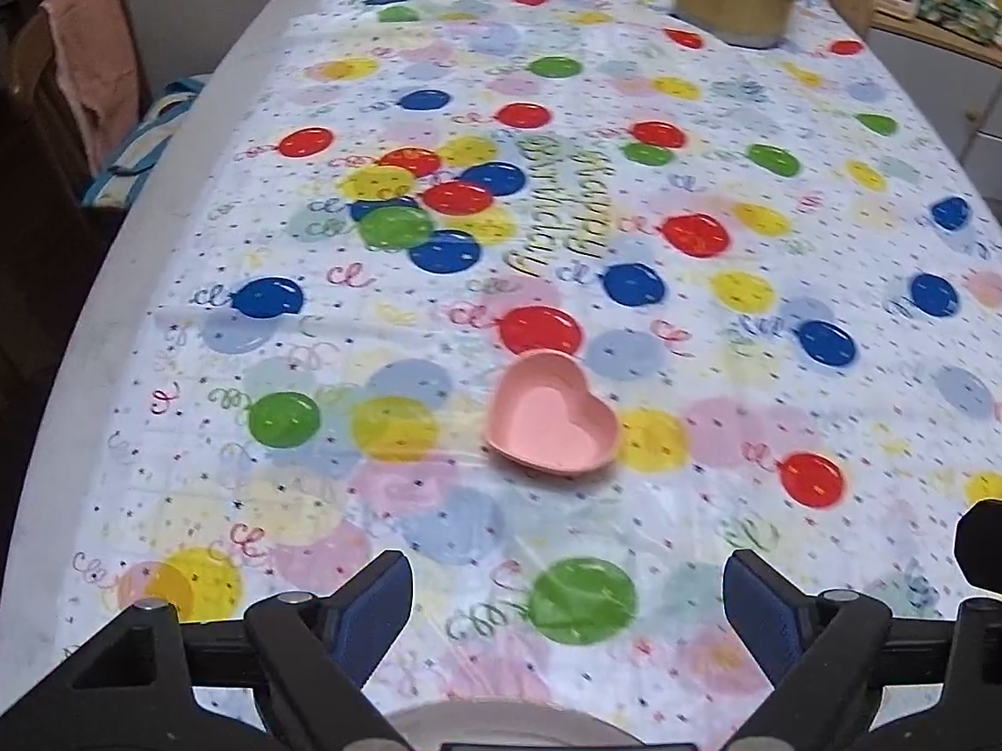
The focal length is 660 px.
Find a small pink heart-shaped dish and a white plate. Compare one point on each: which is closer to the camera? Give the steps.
Small pink heart-shaped dish: pixel (549, 424), depth ~ 36.2 cm
White plate: pixel (456, 720), depth ~ 24.9 cm
Depths: 24.9 < 36.2
Closer to the camera: white plate
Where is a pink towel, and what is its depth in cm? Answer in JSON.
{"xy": [95, 60], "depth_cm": 75.8}
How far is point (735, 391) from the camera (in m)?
0.39
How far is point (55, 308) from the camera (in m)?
0.83
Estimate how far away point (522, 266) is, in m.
0.43
